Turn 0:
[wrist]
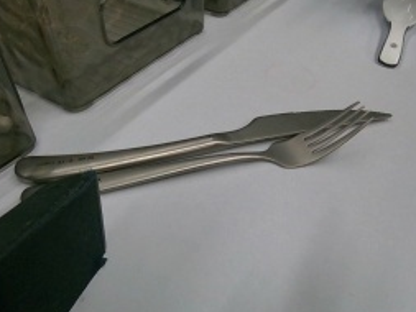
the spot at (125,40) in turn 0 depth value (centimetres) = 24.0
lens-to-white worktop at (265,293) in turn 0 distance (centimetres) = 15.1
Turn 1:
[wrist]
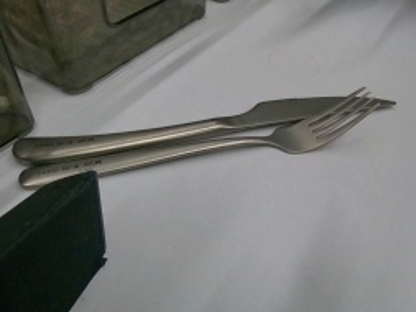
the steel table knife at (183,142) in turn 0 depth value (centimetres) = 21.0
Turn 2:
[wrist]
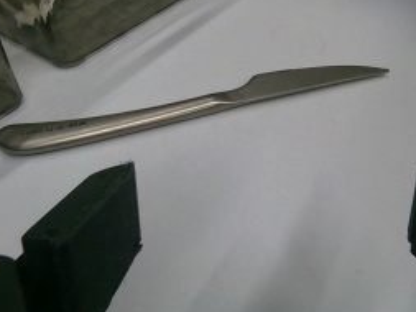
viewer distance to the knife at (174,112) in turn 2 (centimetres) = 19.0
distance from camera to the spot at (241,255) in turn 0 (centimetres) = 16.4
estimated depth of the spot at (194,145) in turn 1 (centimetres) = 19.6
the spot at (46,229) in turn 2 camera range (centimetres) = 6.9
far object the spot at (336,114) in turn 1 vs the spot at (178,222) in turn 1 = spot at (336,114) in turn 1
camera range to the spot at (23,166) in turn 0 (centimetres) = 19.5
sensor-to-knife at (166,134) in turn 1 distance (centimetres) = 20.0
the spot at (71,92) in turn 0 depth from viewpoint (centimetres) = 22.5
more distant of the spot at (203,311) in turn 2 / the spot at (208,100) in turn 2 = spot at (208,100) in turn 2
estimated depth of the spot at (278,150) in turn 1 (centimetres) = 20.1
